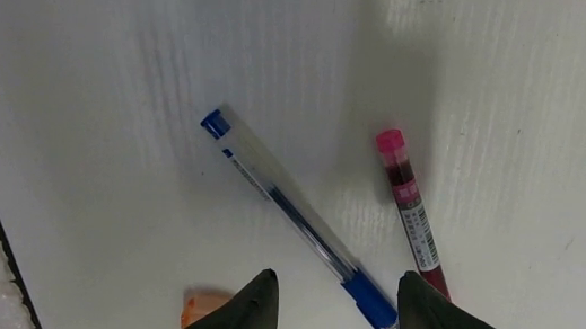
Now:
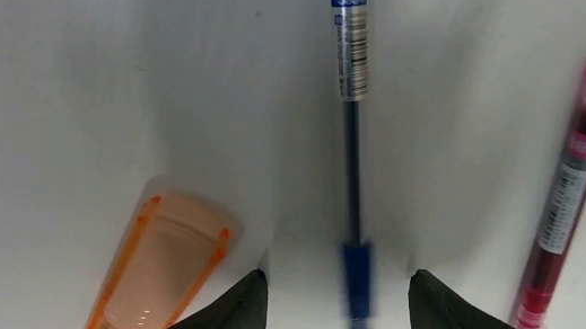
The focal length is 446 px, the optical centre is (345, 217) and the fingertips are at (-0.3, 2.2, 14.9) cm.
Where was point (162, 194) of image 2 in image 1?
[194, 297]
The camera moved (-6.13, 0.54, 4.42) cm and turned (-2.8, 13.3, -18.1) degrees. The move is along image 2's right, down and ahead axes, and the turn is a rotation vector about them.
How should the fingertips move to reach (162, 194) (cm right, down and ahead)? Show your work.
Same point in image 1: (194, 297)
Lens distortion: small
With the camera's turn undone = (194, 297) rotated by (2.8, -13.3, 18.1) degrees = (52, 209)
Shift in x = 52 − 162 = -110 px
Pixels from centre = 52 − 345 = -293 px
Depth = (focal length × move right − pixels from centre × move ahead) / shift = (446 × (-6.13) − (-293) × 4.42) / (-110) = (-2733.98 − (-1295.06)) / (-110) = -1438.92 / (-110) = 13.1 cm
Right of the camera = (x − centre x) × depth / focal length = (162 − 345) × 13.1 / 446 = -5.4 cm
Down from the camera = (y − centre y) × depth / focal length = (194 − 217) × 13.1 / 446 = -0.7 cm
From the fingertips = (right, down, depth) − fingertips = (-5.4, -0.7, 13.1) − (-0.3, 2.2, 14.9) = (-5.1, -2.9, -1.8) cm
Would the fingertips close on that exact spot? no
